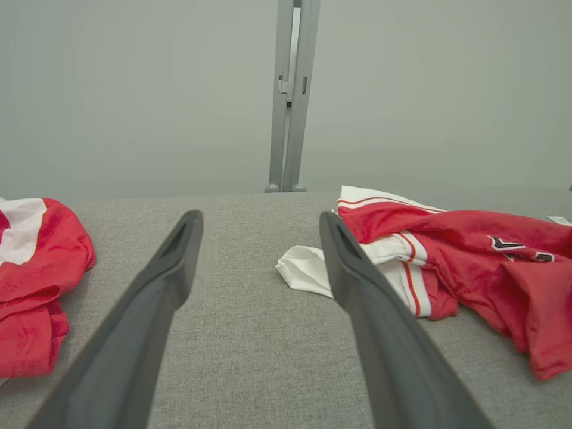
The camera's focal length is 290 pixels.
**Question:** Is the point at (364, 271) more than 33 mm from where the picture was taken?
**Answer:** yes

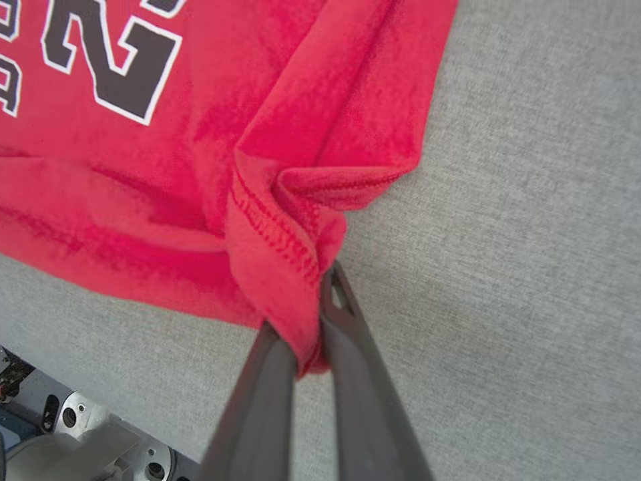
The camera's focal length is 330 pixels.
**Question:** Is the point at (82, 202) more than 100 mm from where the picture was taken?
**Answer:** yes

